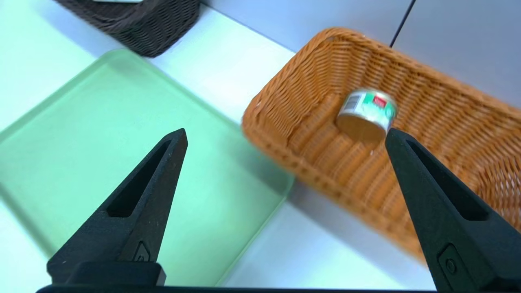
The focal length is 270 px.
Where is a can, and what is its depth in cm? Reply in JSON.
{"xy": [368, 113], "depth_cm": 31.0}
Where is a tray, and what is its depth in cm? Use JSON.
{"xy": [75, 145], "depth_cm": 37.8}
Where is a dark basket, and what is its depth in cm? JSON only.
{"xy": [149, 23], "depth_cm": 38.1}
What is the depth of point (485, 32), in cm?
25.0
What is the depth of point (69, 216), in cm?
33.4
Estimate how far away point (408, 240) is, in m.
0.226
